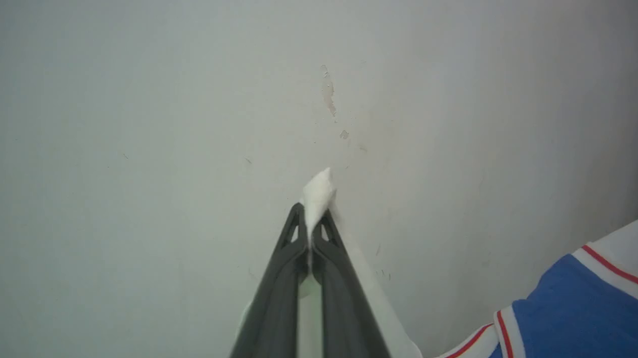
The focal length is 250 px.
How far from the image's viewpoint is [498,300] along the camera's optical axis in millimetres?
591

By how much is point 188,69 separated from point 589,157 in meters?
0.897

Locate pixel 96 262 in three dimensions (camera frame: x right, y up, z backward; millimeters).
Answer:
(-387, -146, -421)

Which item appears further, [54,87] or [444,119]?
[444,119]

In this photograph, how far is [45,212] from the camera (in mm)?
390

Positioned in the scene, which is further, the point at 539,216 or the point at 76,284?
the point at 539,216

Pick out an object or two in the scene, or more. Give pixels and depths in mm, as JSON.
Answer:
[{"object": "plain pale wall", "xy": [147, 123], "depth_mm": 395}]

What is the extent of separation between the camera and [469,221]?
21.13 inches

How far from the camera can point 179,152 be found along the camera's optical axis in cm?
41.2

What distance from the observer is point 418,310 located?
0.555 meters

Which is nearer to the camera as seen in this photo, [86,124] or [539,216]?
[86,124]

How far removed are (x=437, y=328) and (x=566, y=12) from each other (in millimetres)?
771

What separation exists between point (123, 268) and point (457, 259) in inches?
25.96

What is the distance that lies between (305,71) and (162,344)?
57.6 centimetres

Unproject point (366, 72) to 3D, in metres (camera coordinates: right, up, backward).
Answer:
(0.086, 0.194, -0.449)

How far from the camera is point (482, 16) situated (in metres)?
0.474

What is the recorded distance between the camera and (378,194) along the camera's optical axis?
490mm

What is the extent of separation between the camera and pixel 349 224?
0.490 meters
